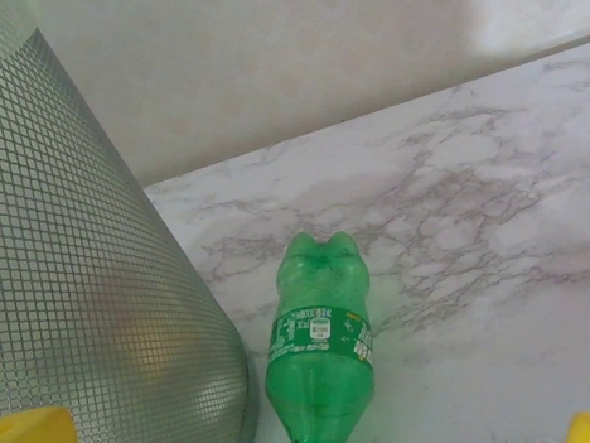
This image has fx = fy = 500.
Question: What depth would a depth sensor at the camera report for the surface at (478, 386)?
Answer: Looks like 274 mm.

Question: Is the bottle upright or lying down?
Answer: Lying down.

Question: How far away from the viewer does the surface at (0, 374) sit?
Answer: Estimated at 169 mm.

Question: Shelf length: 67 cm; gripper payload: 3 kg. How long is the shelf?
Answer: The shelf is 67 cm long.

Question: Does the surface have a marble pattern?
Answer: Yes, it does.

Question: Would you say the green bottle at (320, 374) or the surface at (446, 182) is farther from the camera?
Answer: The surface at (446, 182) is further away.

Question: What's the z-distance of the surface at (18, 383) from the camera?
Answer: Somewhere near 175 mm.

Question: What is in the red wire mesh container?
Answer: The mesh container is silver-grey, not red, and its contents are too blurry to identify.

